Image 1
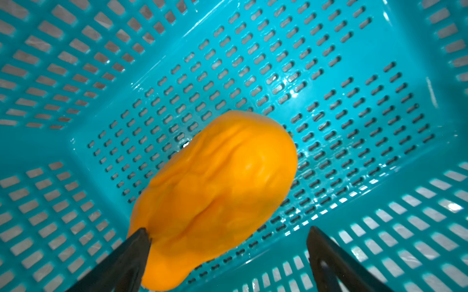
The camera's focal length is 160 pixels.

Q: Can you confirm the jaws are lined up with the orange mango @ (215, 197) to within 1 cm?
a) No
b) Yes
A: a)
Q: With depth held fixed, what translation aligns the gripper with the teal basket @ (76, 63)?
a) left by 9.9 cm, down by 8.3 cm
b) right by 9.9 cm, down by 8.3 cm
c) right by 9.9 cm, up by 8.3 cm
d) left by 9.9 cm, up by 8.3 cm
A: d)
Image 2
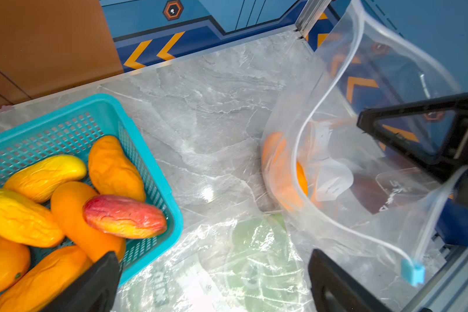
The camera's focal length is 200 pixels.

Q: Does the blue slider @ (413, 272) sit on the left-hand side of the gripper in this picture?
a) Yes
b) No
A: b)
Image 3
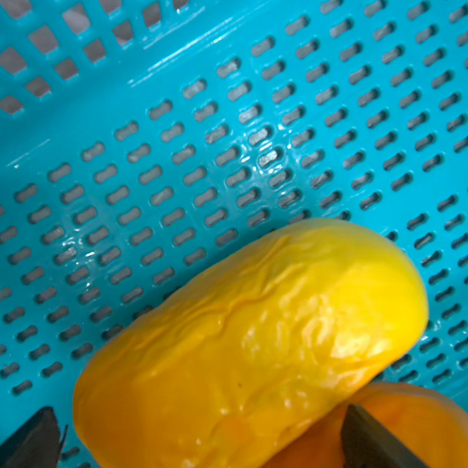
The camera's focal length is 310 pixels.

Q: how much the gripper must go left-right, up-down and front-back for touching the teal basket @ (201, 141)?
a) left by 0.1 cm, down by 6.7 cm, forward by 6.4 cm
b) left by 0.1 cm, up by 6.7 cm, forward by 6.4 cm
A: b)
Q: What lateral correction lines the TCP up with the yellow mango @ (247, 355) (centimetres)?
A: Right by 1.3 cm.
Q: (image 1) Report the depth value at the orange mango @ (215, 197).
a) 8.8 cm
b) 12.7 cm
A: a)
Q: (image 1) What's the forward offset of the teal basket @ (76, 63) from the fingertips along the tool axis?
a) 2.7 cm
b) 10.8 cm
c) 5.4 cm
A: c)
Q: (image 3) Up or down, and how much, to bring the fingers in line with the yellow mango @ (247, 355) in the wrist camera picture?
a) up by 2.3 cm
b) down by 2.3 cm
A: a)
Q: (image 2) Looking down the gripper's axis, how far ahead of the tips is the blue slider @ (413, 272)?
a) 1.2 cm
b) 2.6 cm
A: b)
